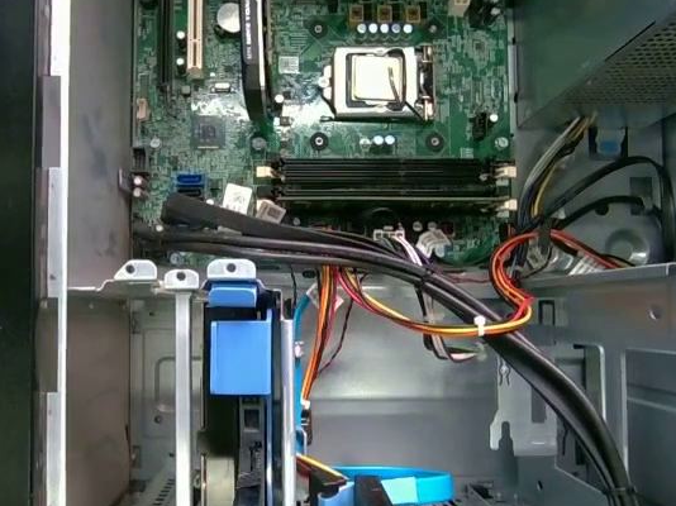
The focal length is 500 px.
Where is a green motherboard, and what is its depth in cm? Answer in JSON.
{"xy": [193, 127], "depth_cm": 32.3}
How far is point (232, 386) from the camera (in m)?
0.176
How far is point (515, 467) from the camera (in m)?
0.328
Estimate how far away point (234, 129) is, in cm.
32.3
